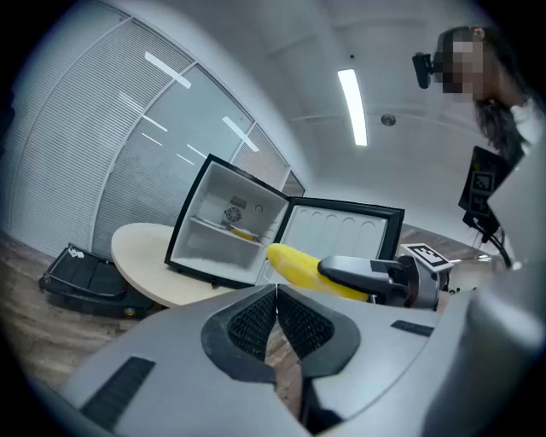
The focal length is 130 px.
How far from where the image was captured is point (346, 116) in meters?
1.787

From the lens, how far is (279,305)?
0.321 feet

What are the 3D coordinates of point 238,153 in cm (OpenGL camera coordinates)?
(-48.2, 88.8, -159.6)

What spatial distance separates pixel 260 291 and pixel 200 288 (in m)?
0.460

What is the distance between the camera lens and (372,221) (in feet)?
1.013

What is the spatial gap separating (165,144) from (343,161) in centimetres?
344.8

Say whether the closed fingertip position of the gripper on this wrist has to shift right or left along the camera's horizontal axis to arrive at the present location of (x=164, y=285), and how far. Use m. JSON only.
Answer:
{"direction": "left", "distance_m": 0.364}

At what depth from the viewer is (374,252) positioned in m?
0.279

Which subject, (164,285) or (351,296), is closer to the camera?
(351,296)

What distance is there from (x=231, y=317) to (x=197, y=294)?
44.1 cm

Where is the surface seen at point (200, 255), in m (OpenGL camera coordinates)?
(-0.351, -0.175, -0.550)

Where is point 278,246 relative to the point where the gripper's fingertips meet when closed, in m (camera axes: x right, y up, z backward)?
(-0.002, 0.013, -0.077)

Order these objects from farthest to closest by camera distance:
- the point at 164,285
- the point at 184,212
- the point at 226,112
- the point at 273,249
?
the point at 226,112 > the point at 184,212 > the point at 164,285 > the point at 273,249

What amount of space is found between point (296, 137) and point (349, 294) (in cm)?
287.9

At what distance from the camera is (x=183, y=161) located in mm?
1124

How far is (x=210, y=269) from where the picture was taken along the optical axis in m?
0.491

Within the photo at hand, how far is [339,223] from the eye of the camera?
0.382m

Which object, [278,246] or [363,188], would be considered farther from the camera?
[363,188]

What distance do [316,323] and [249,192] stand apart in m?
0.640

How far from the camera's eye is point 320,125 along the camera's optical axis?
228.6 centimetres

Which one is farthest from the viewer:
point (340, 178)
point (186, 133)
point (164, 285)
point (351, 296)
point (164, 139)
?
point (340, 178)

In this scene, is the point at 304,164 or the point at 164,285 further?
the point at 304,164

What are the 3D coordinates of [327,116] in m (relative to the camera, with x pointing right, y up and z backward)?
(1.032, 1.999, -2.017)

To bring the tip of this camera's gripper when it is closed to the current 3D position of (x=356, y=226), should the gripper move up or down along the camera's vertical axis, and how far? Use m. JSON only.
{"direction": "up", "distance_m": 0.031}

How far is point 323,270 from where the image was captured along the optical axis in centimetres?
13.3

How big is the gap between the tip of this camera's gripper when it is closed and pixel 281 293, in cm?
1.5

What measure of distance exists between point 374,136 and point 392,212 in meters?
2.819
